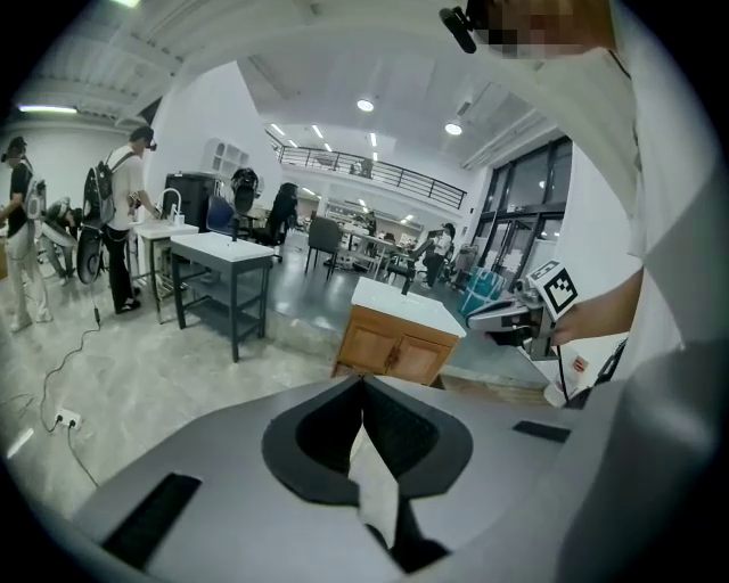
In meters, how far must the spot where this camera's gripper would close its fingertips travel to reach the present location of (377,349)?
0.783

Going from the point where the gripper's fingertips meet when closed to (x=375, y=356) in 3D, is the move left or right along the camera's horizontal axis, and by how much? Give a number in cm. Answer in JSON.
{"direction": "right", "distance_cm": 7.5}

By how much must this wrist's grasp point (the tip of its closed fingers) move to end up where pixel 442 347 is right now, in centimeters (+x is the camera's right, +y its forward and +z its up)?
(41.9, 70.3, -22.8)

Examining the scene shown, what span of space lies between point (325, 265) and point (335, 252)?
0.938 m

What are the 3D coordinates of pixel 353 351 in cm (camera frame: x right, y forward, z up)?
(-3.1, 87.0, -30.4)

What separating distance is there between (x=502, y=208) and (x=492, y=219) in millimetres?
441

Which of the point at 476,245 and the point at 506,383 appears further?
the point at 476,245

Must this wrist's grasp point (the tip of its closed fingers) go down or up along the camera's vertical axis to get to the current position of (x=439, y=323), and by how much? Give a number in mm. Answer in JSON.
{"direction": "down", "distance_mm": 106}

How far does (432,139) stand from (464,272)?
4866mm

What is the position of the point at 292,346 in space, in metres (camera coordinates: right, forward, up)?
(-0.581, 1.393, -0.462)

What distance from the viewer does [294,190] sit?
1.905 metres

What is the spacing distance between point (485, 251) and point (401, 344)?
519.1cm

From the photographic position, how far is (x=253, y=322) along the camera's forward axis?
1245 millimetres

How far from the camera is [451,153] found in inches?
188.97

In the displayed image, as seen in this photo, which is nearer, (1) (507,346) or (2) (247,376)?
(2) (247,376)

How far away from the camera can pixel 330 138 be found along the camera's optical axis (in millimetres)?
4959

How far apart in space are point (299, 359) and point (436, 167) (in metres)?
7.194

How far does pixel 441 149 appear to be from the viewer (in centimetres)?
482.2

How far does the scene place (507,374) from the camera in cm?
139.9

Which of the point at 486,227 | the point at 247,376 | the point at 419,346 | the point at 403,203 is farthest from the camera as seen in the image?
the point at 403,203

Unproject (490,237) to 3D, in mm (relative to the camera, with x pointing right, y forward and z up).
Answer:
(3824, 4186, 1640)

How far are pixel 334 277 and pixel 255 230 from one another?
1270 millimetres

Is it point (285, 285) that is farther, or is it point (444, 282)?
point (444, 282)

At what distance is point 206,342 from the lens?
3.506ft

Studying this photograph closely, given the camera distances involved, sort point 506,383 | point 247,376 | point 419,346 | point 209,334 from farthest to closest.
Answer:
point 506,383, point 209,334, point 247,376, point 419,346

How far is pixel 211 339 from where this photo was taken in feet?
3.648

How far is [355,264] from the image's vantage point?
331.8cm
